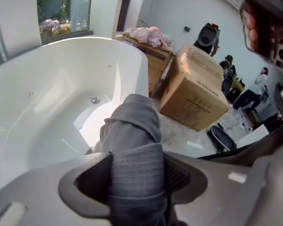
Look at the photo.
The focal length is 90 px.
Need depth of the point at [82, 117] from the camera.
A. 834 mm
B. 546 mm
B
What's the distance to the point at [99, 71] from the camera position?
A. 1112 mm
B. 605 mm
B
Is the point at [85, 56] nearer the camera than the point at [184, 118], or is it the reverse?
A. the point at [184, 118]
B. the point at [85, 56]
B
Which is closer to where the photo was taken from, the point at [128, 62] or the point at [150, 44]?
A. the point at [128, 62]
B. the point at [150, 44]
A
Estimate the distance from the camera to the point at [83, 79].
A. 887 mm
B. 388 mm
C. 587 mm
C
